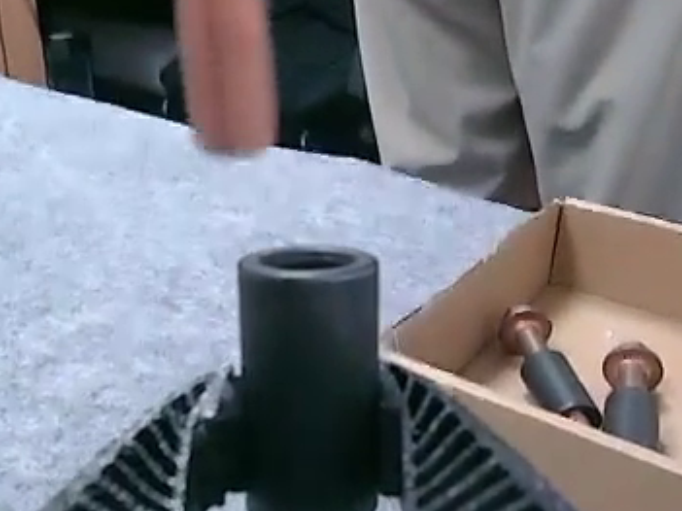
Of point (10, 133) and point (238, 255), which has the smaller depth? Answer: Looks like point (238, 255).
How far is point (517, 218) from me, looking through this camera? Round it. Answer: Approximately 0.45 m.
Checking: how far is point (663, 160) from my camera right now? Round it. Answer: 0.62 m, roughly.
